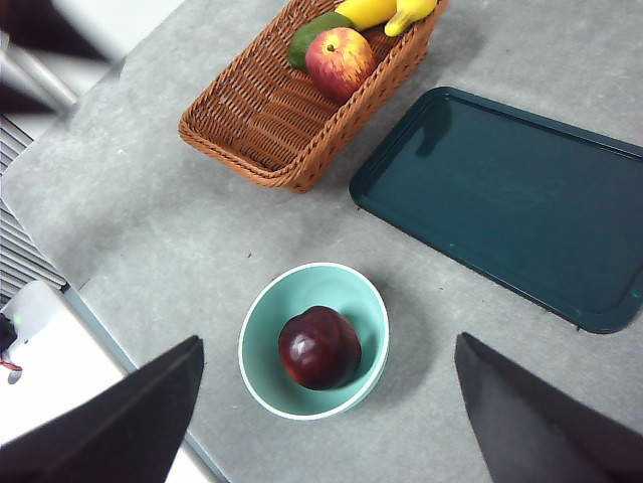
How much space is there between your fingertips and the teal bowl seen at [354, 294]?
A) 24.5 centimetres
B) 47.9 centimetres
A) 24.5 centimetres
Sideways distance, fingertips to the apple? (Unit: centimetres)
1.2 centimetres to the right
What about the glossy maroon plum, within 10 centimetres of the jaw tips?
A) No
B) Yes
A) No
fingertips—the dark green tray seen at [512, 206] distance?
A) 134.2 centimetres
B) 65.4 centimetres
C) 31.9 centimetres
C) 31.9 centimetres
Would you say the end effector should go up or down, in its camera view, to point directly at the apple?
A) up
B) down
A) up
Ignoring left-right and up-down, how far ahead of the fingers along the gripper's axis is the apple?
A) 73.9 centimetres
B) 38.8 centimetres
B) 38.8 centimetres
